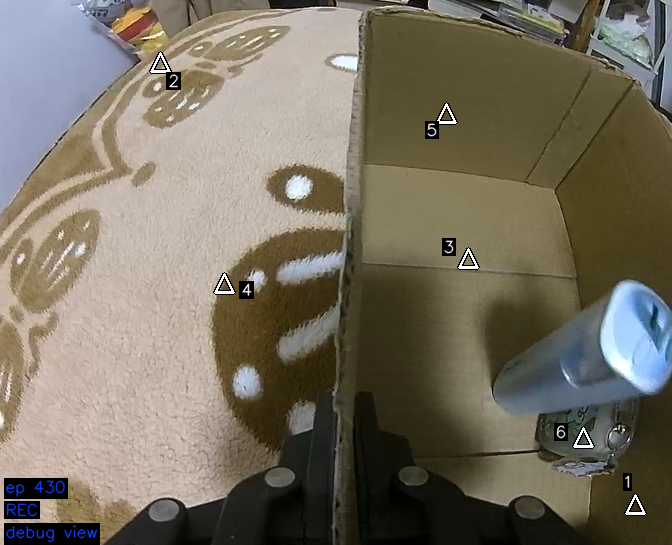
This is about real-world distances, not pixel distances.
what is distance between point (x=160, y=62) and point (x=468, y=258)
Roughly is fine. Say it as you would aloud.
forty centimetres

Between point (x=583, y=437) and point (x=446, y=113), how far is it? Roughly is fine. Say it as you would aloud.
seventeen centimetres

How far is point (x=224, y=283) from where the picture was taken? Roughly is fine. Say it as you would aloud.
twenty centimetres

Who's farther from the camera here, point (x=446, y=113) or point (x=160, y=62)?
point (x=160, y=62)

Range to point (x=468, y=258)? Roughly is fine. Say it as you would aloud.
twenty centimetres

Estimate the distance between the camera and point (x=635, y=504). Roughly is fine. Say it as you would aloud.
eleven centimetres

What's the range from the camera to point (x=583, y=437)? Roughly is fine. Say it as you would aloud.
twelve centimetres

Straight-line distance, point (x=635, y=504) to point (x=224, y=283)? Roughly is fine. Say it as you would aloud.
twenty-five centimetres

